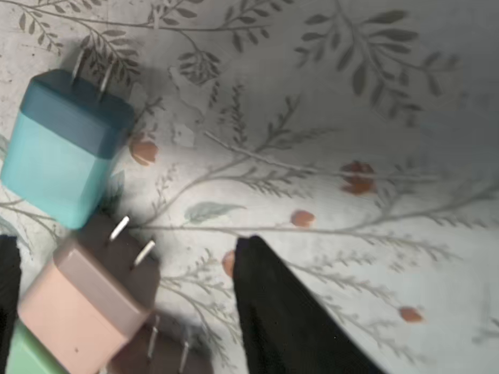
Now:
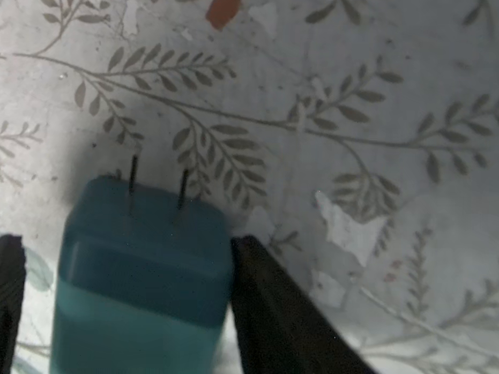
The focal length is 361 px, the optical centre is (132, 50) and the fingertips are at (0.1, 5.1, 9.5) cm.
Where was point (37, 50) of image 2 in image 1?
out of view
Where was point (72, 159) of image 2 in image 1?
[20, 66]
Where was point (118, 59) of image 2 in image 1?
out of view
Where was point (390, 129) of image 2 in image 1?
[209, 20]
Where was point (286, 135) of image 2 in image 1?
[148, 32]
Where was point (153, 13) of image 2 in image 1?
out of view
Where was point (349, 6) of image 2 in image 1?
out of view
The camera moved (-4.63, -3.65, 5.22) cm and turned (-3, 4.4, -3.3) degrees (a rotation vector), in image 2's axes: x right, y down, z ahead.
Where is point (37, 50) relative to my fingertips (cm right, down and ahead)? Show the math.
In image 1: out of view, so can't triangulate
Estimated depth ~ 11.0 cm
Right of the camera = (x - centre x) * depth / focal length = (37 - 132) * 11.0 / 361 = -2.9 cm
Down from the camera = (y - centre y) * depth / focal length = (50 - 50) * 11.0 / 361 = 0.0 cm
Offset = (right, down, depth) - fingertips = (-2.9, 0.0, 11.0) - (0.1, 5.1, 9.5) = (-3.0, -5.1, 1.5) cm
If I closed now, would that point be between the fingertips? no
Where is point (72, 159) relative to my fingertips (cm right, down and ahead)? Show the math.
In image 1: (20, 66)
Lens distortion: small
With the camera's turn undone = (20, 66) rotated by (3, -4.4, 3.3) degrees = (-11, 40)
Shift in y = 40 - 159 = -119 px
Pixels from centre = 40 - 50 = -10 px
Depth = (focal length * move down - pixels from centre * move ahead) / shift = (361 * (-3.65) - (-10) * 5.22) / (-119) = (-1317.65 - (-52.2)) / (-119) = -1265.45 / (-119) = 10.6 cm
Right of the camera ~ -1.8 cm
Down from the camera ~ 3.0 cm
Offset = (right, down, depth) - fingertips = (-1.8, 3.0, 10.6) - (0.1, 5.1, 9.5) = (-1.9, -2.1, 1.1) cm
If I closed now, would that point be between the fingertips? no
